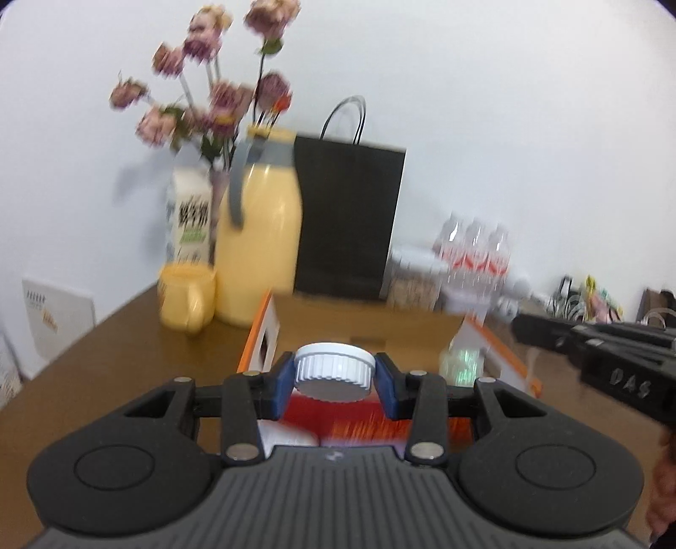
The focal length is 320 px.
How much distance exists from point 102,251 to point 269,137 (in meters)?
0.65

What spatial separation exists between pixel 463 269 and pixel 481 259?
5.1cm

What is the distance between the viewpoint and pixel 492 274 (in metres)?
0.69

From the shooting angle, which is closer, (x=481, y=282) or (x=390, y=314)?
(x=390, y=314)

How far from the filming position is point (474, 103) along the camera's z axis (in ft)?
2.03

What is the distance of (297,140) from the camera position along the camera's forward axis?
56.3 centimetres

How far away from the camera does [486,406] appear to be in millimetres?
78

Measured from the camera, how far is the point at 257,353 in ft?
1.09

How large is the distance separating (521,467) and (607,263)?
109.0 cm

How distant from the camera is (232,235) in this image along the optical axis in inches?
17.98

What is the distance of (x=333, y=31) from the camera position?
567 mm

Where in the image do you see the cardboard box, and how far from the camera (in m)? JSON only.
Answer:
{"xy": [359, 422], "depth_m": 0.272}

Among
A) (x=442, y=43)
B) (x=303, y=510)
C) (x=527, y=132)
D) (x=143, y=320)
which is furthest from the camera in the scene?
(x=527, y=132)

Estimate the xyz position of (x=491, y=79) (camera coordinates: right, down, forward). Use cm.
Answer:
(38.5, -50.5, 59.5)

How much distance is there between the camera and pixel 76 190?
0.67 m

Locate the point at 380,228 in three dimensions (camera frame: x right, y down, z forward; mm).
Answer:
(85, -104, 597)

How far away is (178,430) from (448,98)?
785 millimetres

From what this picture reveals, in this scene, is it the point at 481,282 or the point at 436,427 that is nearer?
the point at 436,427
